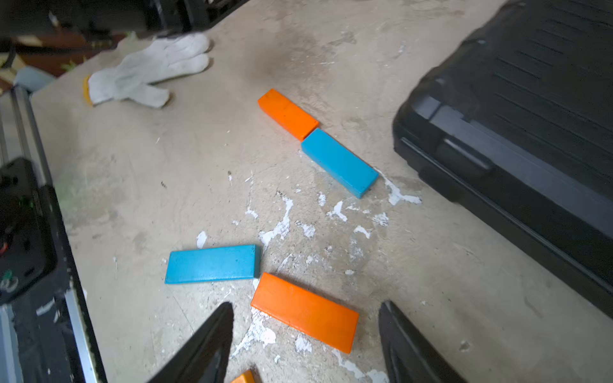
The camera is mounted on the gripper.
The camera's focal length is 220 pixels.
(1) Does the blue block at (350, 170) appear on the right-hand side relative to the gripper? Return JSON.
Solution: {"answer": true}
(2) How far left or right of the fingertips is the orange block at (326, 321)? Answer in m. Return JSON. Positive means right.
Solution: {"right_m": 0.017}
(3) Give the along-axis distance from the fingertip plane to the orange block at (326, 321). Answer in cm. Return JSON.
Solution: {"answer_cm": 5.2}
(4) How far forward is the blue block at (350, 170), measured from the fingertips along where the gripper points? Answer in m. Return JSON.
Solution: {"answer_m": 0.151}
